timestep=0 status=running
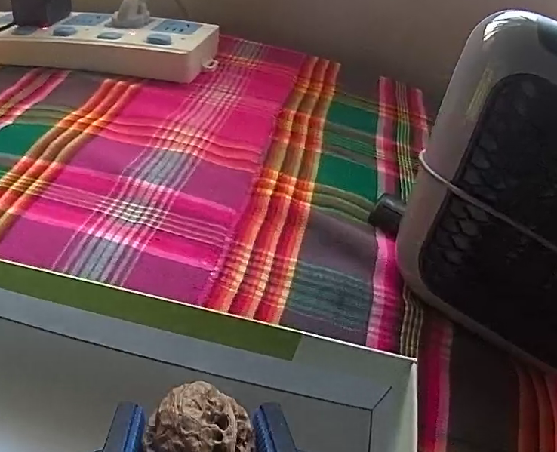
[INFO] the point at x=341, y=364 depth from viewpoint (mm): 142
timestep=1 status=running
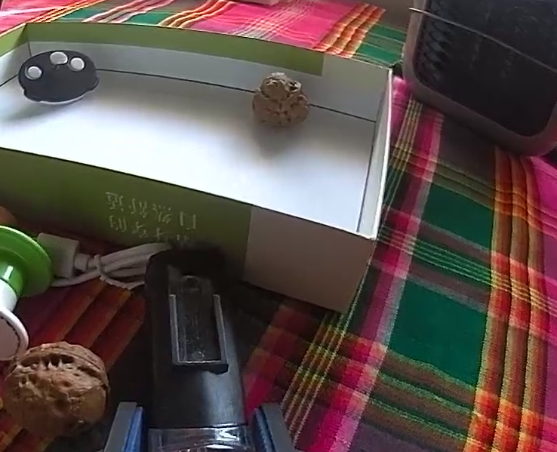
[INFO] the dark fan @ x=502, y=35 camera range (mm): 236
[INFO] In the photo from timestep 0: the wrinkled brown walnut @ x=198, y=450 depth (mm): 91
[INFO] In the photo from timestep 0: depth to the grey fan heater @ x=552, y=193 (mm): 143
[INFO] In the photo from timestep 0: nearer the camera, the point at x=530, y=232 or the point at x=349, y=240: point at x=530, y=232
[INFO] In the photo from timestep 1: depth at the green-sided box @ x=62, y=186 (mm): 150
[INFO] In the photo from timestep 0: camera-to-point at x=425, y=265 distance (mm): 183
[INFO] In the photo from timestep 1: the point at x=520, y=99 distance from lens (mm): 246
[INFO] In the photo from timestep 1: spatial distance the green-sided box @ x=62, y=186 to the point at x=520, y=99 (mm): 249
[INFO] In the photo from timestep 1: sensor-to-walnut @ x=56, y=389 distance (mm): 99
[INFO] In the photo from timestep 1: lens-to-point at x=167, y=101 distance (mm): 251
